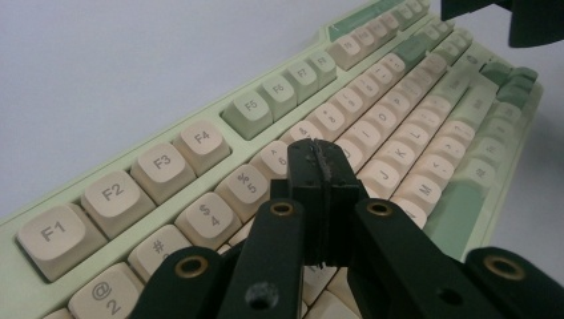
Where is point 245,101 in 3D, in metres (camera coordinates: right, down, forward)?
(-0.017, -0.026, 0.131)

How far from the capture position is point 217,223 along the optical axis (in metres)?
0.101

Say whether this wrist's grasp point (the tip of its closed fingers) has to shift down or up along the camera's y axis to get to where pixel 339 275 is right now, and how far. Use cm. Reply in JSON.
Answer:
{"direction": "down", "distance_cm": 3.8}

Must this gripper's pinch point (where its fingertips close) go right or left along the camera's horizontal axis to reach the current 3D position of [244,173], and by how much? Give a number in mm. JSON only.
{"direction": "left", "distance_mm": 25}

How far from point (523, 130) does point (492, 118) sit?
0.033 meters

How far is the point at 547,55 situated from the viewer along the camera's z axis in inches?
12.35

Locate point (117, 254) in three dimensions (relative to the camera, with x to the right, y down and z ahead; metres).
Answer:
(-0.053, 0.031, 0.093)

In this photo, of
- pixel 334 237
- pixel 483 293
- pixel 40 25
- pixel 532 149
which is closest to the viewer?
pixel 483 293

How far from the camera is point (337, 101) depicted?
15.0 centimetres

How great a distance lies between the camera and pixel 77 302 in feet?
0.260

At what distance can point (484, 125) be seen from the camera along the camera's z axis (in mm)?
179

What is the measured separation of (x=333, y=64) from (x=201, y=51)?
101 millimetres

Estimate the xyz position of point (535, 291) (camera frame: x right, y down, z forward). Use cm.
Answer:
(4.4, 2.3, 5.0)

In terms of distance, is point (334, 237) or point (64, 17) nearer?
point (334, 237)

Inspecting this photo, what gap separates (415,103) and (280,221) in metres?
0.144

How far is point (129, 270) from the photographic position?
0.088 m

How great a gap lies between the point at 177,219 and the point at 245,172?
0.031 m

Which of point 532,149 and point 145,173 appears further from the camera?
point 532,149

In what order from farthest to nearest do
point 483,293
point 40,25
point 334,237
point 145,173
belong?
1. point 40,25
2. point 145,173
3. point 334,237
4. point 483,293

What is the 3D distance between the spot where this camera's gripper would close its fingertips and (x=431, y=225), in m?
0.065

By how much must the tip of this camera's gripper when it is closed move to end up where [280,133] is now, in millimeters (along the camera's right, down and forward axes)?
(-11, -14, 25)

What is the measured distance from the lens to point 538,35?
10.9 cm

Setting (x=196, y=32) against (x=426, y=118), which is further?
(x=196, y=32)

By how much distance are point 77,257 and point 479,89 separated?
23.6cm

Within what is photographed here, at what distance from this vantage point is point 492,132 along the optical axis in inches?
6.74

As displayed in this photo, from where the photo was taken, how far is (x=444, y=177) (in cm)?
14.1
